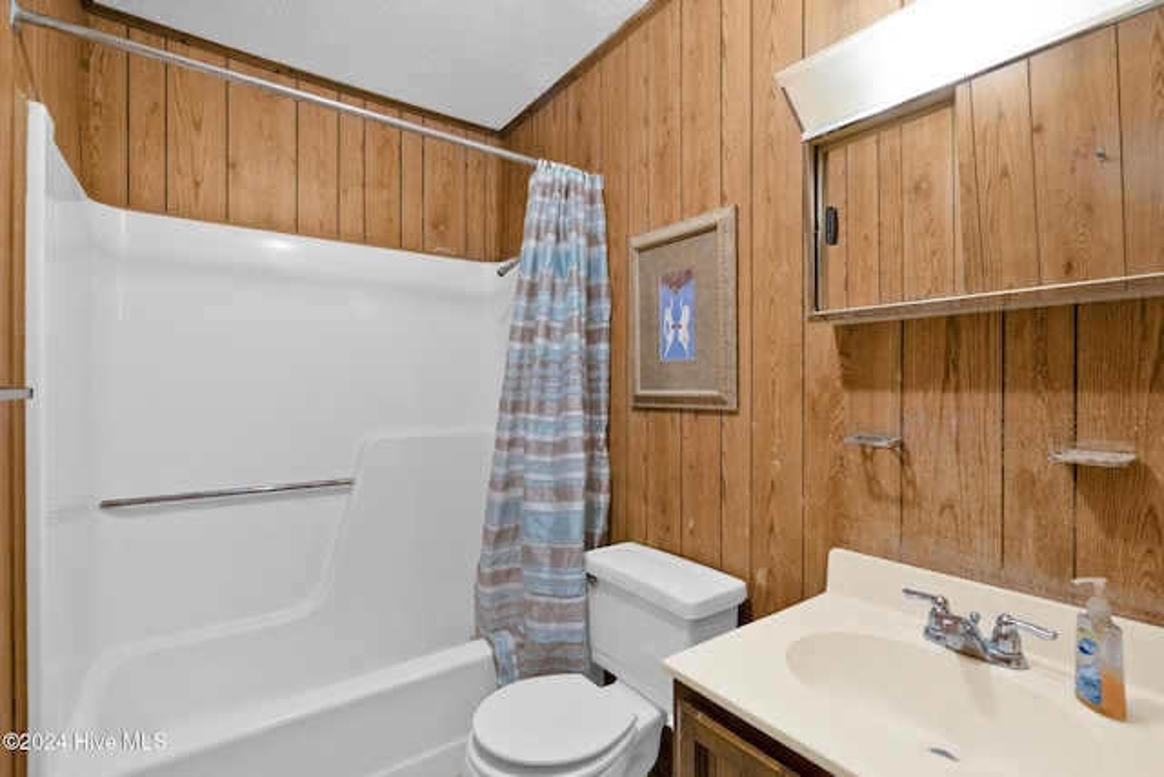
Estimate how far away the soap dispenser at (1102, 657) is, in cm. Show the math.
Endpoints: (1099, 577), (1101, 715)
Real size ≈ 20.2 cm
Size in the image = √((1101 − 1099)² + (715 − 577)²) = 138 px
Focal length ≈ 530 px
Depth = focal length × real size / size in the image = 530 × 20.2 / 138 = 77.6 cm
